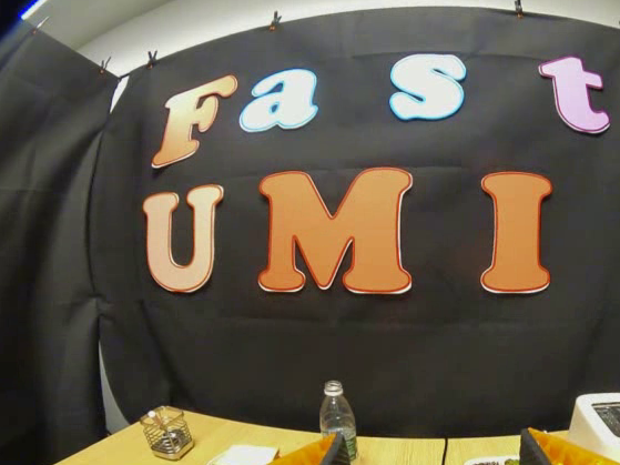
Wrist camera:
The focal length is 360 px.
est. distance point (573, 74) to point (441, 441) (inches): 42.8
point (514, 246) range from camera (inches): 25.7
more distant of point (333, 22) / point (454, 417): point (333, 22)
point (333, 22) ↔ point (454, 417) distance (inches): 50.7
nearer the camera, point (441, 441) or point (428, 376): point (441, 441)
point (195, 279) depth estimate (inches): 36.3
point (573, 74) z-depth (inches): 26.0
